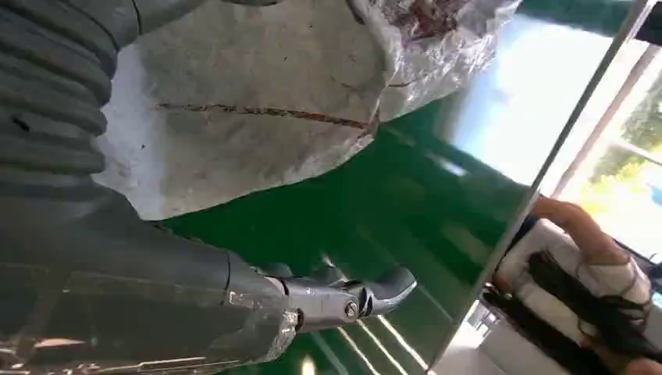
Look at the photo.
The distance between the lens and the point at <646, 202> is 2.12 meters.
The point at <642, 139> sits 2.06 meters from the camera.
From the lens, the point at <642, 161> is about 2.09 meters away.
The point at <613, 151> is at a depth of 2.19 meters.
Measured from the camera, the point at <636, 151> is 2.10 meters away.
